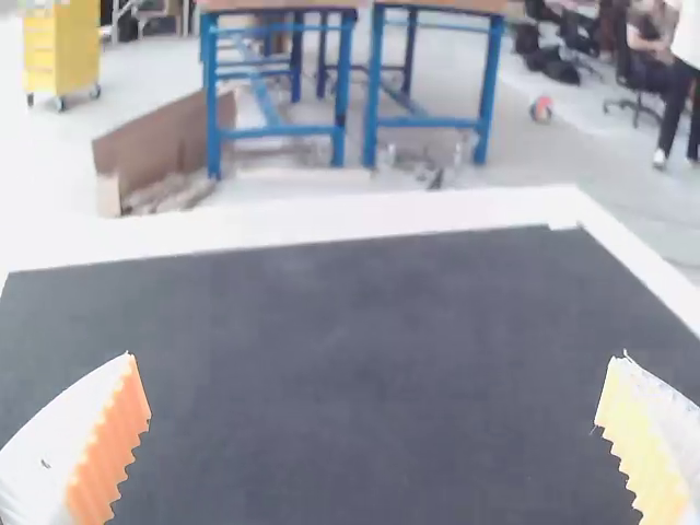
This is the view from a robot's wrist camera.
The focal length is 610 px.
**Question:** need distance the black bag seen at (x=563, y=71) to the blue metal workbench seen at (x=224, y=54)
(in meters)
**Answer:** 3.131 m

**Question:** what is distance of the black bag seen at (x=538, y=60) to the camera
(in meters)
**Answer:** 5.521 m

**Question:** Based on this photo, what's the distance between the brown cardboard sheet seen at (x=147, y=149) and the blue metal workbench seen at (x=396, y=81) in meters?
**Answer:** 2.073 m

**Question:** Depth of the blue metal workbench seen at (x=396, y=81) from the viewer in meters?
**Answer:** 4.067 m

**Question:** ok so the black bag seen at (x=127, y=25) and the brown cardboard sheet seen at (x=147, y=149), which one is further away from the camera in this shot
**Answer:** the black bag

